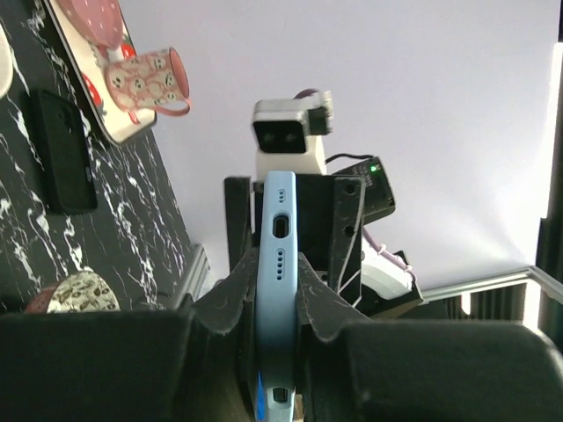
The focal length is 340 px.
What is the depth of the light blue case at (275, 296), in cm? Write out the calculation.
True size ~ 1.1 cm
Opposite edges: (256, 296), (295, 296)
Apparent size = 295 - 256 = 39 px
Distance from the camera = focal length * true size / apparent size = 340 * 1.1 / 39 = 9.6 cm
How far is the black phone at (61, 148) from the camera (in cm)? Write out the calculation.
True size ~ 15.4 cm
Opposite edges: (50, 93), (74, 213)
Apparent size = sqrt((74 - 50)**2 + (213 - 93)**2) = 122 px
Distance from the camera = focal length * true size / apparent size = 340 * 15.4 / 122 = 42.9 cm
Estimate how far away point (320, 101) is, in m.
0.261
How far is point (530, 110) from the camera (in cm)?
81.9
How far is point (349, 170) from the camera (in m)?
0.357
